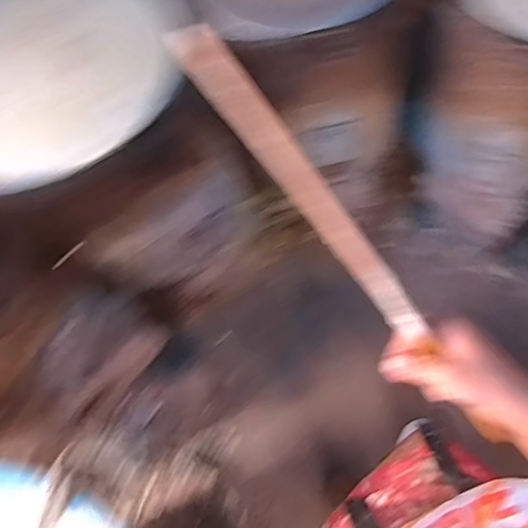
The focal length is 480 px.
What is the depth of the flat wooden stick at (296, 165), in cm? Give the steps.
Edge pixels: (178, 30), (429, 342)
Real size ~ 30.8 cm
Apparent size = sqrt((429 - 178)**2 + (342 - 30)**2) = 400 px
Depth = focal length * real size / apparent size = 480 * 30.8 / 400 = 37.0 cm
